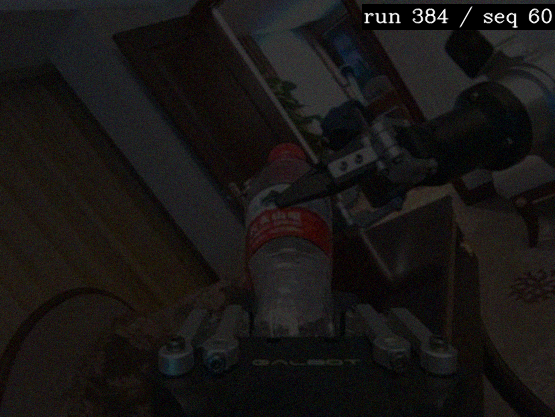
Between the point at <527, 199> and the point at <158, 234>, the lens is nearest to the point at <527, 199>.
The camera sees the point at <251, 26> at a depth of 4.85 meters.
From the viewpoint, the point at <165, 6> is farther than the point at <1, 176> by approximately 0.47 meters.
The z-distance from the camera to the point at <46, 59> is 2.43 meters.
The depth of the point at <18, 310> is 2.06 meters.
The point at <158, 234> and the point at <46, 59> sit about 1.36 meters from each other.
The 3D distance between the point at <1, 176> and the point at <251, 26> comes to 3.53 meters.
